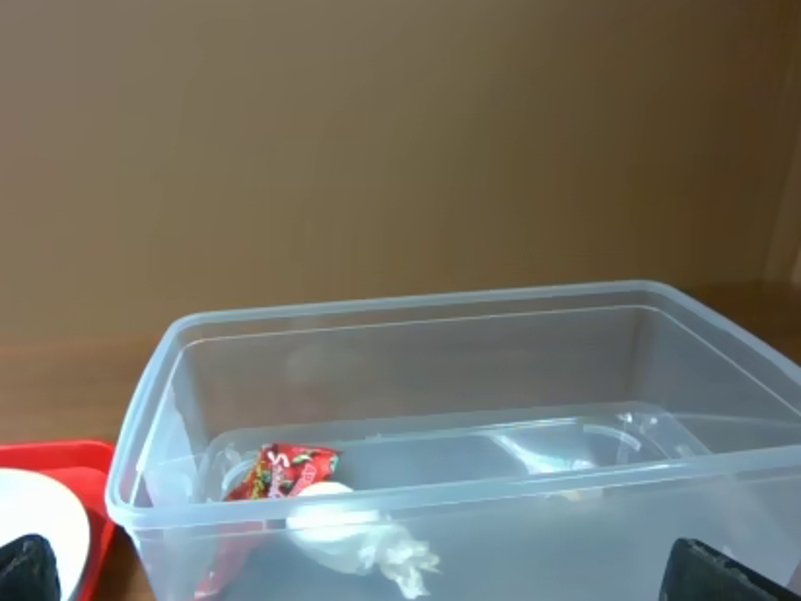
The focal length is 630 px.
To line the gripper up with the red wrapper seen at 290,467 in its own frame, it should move 4.4 centimetres to the left and 16.3 centimetres down.
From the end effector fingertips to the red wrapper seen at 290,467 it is 29.9 centimetres.
